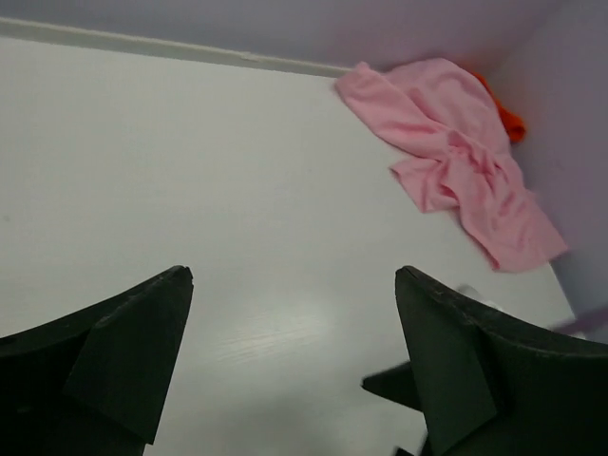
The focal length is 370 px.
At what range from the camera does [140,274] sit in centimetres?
39.8

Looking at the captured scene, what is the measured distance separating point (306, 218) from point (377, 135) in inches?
9.19

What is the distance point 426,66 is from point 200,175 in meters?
0.493

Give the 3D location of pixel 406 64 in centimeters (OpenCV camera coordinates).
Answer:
(19.6, -33.3, 72.6)

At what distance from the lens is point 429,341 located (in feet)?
0.352

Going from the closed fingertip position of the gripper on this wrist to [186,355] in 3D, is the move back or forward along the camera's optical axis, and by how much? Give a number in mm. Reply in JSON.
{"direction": "forward", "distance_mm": 235}

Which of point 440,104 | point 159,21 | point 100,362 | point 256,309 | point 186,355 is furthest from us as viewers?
point 440,104

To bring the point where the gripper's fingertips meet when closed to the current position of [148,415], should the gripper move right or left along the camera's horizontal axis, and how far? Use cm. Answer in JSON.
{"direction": "left", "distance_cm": 4.1}

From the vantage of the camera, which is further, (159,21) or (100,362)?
(159,21)

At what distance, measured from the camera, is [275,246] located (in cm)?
47.9

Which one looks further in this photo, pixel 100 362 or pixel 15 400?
pixel 100 362

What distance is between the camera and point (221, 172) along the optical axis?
0.491m

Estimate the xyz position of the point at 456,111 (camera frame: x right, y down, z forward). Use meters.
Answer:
(0.285, -0.232, 0.703)

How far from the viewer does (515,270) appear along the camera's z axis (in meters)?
0.650

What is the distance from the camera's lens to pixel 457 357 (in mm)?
87

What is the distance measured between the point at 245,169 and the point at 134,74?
0.195m

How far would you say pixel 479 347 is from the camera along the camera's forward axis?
0.077 meters

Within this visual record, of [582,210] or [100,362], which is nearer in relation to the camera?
[100,362]

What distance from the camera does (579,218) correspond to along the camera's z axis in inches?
27.39

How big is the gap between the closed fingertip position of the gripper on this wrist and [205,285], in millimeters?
296

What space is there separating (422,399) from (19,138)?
1.575ft

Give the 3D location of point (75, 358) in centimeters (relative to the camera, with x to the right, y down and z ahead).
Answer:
(-4.8, 2.6, 7.6)

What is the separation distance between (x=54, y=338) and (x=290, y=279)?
394 mm

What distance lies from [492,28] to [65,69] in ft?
2.354

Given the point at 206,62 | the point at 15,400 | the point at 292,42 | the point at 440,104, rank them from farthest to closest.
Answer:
1. the point at 440,104
2. the point at 292,42
3. the point at 206,62
4. the point at 15,400

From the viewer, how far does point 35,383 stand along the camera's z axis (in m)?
0.065

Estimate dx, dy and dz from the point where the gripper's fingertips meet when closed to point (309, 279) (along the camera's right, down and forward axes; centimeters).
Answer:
(0.9, 4.3, 33.0)
